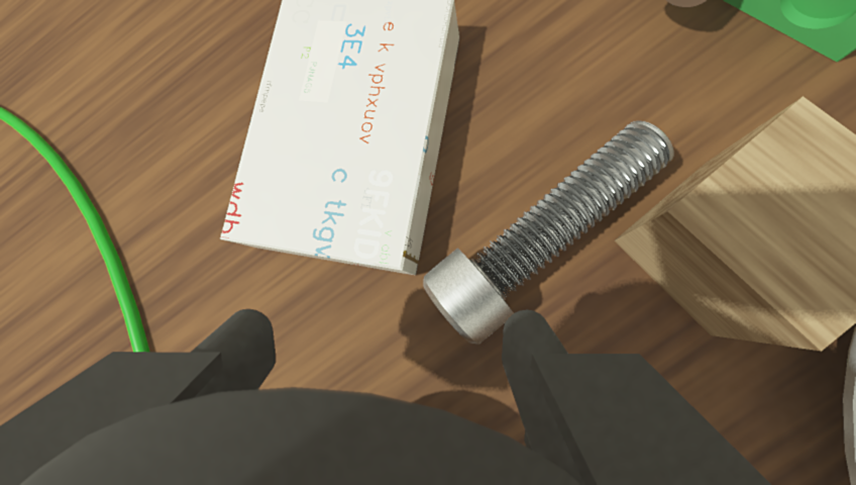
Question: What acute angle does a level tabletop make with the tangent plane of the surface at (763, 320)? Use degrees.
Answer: Roughly 90 deg

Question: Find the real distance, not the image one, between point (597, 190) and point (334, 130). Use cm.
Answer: Roughly 9.9 cm

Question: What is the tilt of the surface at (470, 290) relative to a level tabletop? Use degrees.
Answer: Roughly 2 deg

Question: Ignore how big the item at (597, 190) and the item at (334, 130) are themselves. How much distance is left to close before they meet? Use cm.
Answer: Roughly 0.7 cm

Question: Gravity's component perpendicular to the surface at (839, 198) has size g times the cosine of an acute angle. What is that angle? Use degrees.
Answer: Roughly 0 deg

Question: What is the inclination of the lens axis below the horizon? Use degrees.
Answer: Roughly 76 deg

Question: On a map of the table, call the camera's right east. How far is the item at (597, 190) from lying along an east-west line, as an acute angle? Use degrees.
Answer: Roughly 39 deg

